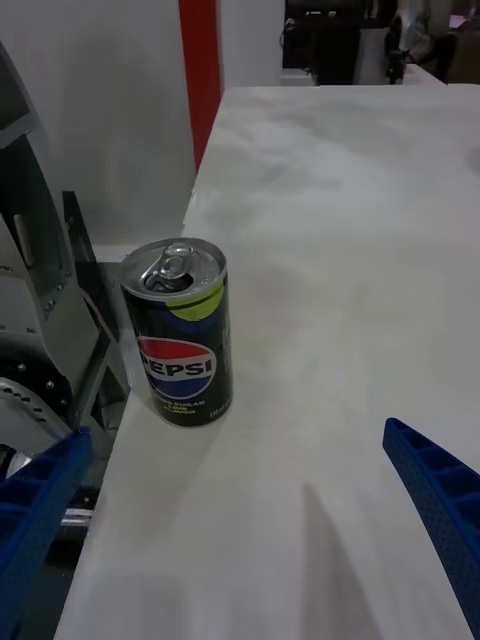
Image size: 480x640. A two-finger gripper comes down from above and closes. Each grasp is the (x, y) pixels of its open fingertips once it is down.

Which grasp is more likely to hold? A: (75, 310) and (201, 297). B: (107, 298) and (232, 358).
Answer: B

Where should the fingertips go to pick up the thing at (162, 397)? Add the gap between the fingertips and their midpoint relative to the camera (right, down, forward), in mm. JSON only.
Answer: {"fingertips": [[104, 322], [247, 304]], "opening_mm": 74, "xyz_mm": [-30, -5, 204]}

